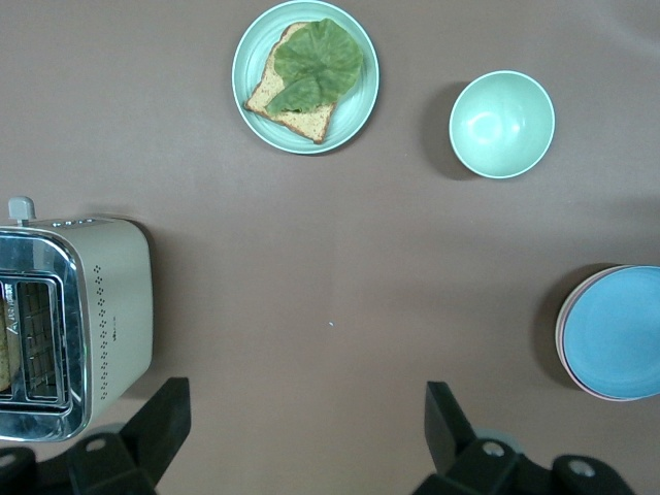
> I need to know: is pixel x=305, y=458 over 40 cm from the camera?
yep
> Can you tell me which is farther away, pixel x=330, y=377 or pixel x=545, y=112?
pixel x=330, y=377
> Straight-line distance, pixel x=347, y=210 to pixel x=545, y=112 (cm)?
29.0
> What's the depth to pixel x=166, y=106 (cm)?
56.8
